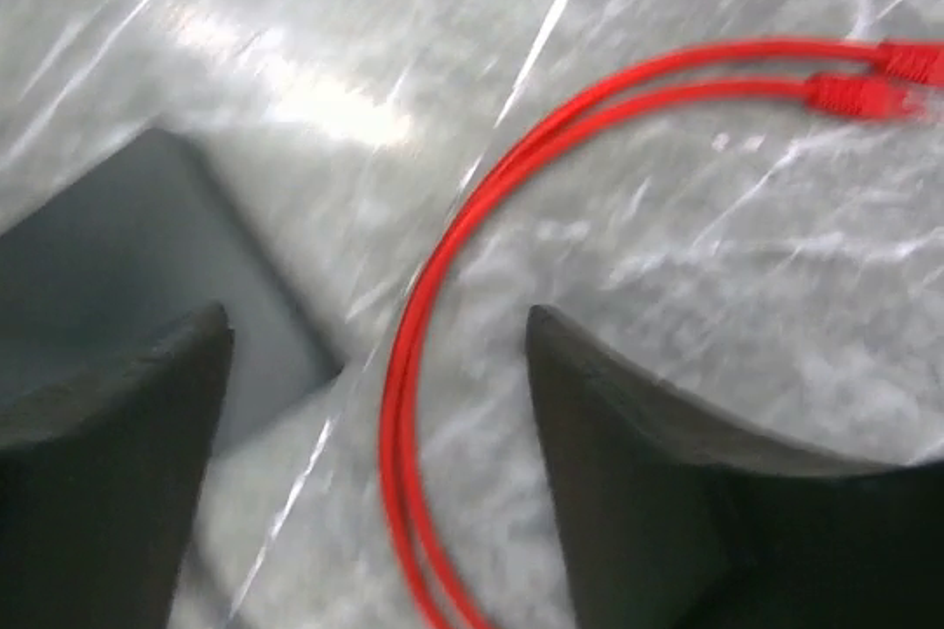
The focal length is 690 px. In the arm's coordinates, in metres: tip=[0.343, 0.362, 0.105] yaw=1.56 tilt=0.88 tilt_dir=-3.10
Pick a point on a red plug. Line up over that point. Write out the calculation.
Red plug: at (852, 96)
Going straight down, the gripper lands at: (405, 291)
Offset right in the image ≈ 0.145 m
Offset up in the image ≈ 0.064 m
Image right, in the arm's axes = (cos(yaw), sin(yaw)) = (cos(1.56), sin(1.56)) = (0.011, 1.000)
Image up, in the arm's axes = (-sin(yaw), cos(yaw)) = (-1.000, 0.011)
Move = offset right × image right + offset up × image up = 0.145 × (0.011, 1.000) + 0.064 × (-1.000, 0.011) = (-0.062, 0.146) m
Goal = tip + move = (0.343, 0.362) + (-0.062, 0.146) = (0.281, 0.508) m
Distance to move = √((-0.062)² + 0.146²) = 0.159 m
Lined up before the move (within 0.02 m)? 0.159 ≥ 0.02, so no
